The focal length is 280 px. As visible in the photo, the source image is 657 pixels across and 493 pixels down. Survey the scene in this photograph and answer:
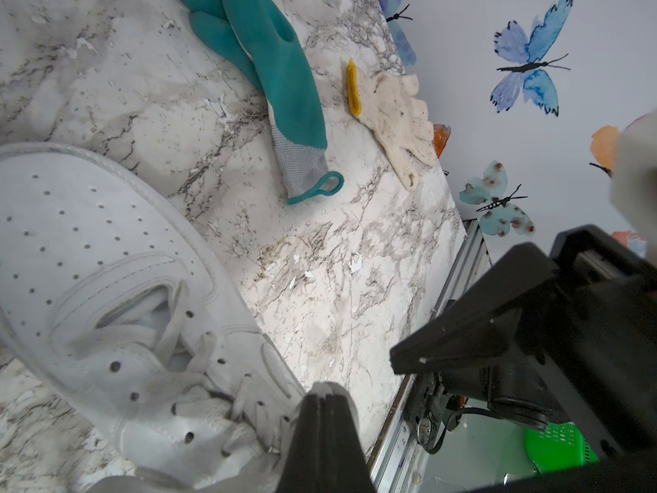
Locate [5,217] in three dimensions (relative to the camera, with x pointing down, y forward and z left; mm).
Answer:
(-10, 101, 122)

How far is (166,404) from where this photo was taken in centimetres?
10.3

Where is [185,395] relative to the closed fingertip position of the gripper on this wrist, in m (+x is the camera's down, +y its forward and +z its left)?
(0.003, 0.012, 0.054)

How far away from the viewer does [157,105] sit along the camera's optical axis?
0.19 metres

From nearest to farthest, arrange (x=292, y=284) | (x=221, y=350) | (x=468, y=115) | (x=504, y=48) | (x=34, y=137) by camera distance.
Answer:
(x=221, y=350), (x=34, y=137), (x=292, y=284), (x=504, y=48), (x=468, y=115)

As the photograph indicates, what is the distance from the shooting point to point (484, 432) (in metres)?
0.48

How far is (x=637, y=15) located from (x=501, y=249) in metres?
0.36

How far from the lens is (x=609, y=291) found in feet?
0.34

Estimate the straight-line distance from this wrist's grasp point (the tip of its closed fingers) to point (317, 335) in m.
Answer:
0.17

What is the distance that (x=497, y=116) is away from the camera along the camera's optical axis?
473mm

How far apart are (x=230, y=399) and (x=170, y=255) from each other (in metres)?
0.07

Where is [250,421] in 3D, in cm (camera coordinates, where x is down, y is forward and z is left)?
(6.8, 11.2, 3.2)

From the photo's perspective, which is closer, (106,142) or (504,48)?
(106,142)

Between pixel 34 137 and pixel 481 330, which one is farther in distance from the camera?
pixel 34 137

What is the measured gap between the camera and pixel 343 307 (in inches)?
11.46

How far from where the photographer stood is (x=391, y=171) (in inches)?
15.30

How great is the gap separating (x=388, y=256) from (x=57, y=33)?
0.33m

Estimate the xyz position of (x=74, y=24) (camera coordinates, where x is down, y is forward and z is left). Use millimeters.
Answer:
(-126, 165, 153)

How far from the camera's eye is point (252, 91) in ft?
0.81

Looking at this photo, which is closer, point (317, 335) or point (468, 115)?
point (317, 335)

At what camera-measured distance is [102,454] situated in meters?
0.15

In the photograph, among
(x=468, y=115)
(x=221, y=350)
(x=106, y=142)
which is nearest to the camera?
(x=221, y=350)

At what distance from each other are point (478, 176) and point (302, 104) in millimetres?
423

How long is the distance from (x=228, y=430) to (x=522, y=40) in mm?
557

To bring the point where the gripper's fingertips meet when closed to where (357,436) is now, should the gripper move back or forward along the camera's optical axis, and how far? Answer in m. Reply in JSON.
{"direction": "back", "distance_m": 0.020}

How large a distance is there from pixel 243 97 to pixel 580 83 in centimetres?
46.4

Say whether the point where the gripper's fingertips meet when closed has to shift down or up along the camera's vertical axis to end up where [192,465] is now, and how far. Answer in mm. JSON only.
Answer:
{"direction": "down", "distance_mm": 26}
